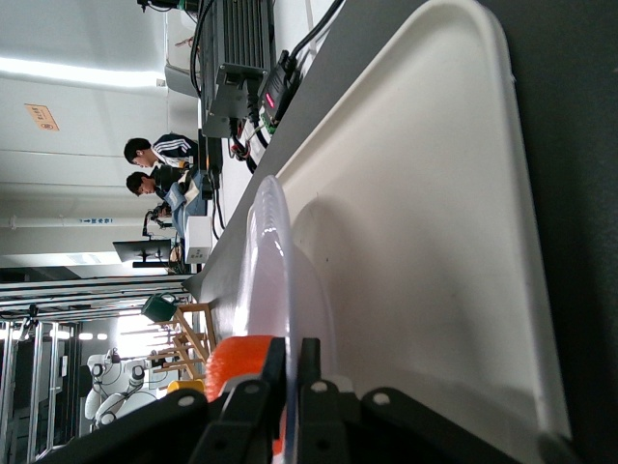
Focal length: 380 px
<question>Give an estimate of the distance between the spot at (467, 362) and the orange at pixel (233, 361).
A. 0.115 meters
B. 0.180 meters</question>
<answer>A.</answer>
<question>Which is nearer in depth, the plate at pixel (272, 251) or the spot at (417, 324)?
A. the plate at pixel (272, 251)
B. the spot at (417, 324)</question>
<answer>B.</answer>
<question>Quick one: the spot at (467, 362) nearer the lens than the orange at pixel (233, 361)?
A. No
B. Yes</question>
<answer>B.</answer>
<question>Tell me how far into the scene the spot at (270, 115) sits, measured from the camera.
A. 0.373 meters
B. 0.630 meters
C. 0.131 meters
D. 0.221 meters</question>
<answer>A.</answer>
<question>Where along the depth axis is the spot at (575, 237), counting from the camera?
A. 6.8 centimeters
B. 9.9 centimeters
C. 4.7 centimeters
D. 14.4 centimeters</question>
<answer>B.</answer>
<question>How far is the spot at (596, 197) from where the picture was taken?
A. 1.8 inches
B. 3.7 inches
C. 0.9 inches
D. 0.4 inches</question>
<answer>B.</answer>
